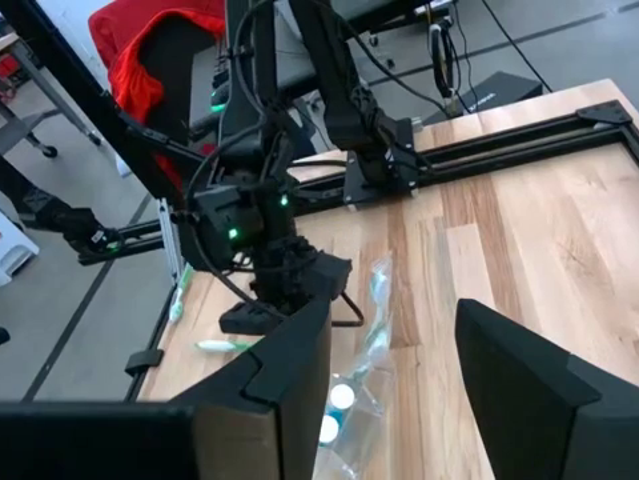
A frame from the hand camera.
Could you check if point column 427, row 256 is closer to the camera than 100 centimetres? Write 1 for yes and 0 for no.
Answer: 1
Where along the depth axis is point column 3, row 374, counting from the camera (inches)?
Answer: Around 85.4 inches.
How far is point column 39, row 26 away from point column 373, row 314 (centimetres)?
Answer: Around 57.0 centimetres.
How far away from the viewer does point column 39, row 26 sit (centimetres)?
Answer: Around 58.4 centimetres.
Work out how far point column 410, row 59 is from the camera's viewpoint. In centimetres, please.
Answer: Around 290.1 centimetres.
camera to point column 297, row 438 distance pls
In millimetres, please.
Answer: Around 73 millimetres.
